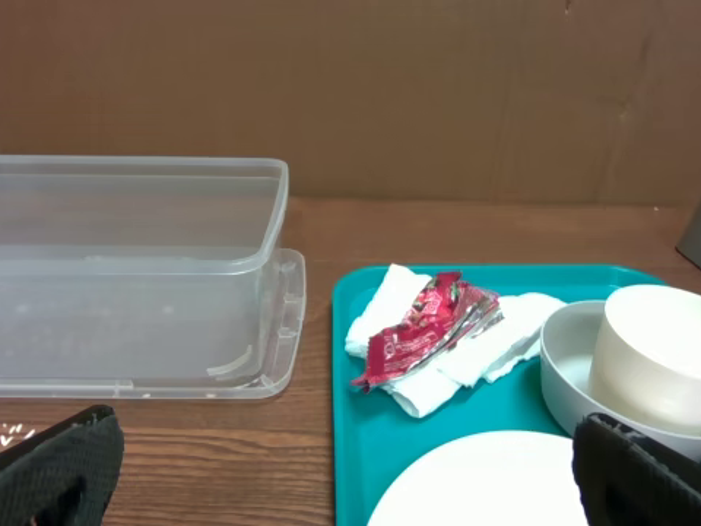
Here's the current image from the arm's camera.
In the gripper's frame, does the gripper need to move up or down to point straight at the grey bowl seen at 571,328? Down.
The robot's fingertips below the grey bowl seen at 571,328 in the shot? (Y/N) Y.
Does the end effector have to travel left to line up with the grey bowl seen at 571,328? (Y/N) N.
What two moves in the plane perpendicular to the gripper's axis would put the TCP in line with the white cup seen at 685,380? 0.160 m to the right, 0.076 m down.
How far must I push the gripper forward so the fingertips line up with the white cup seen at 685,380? 0.106 m.
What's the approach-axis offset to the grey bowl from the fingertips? 0.212 m.
